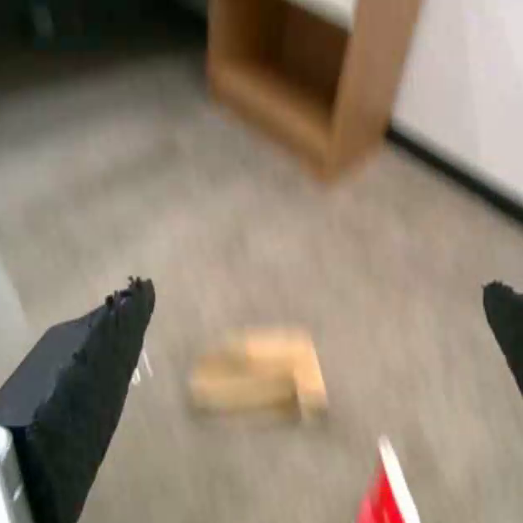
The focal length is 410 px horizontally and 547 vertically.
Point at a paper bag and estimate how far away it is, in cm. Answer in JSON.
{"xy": [261, 378], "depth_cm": 54.9}
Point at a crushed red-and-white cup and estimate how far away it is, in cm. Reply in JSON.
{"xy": [386, 510], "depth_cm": 45.3}
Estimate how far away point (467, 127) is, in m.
1.027
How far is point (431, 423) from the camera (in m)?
0.623
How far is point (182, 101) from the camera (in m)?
1.081
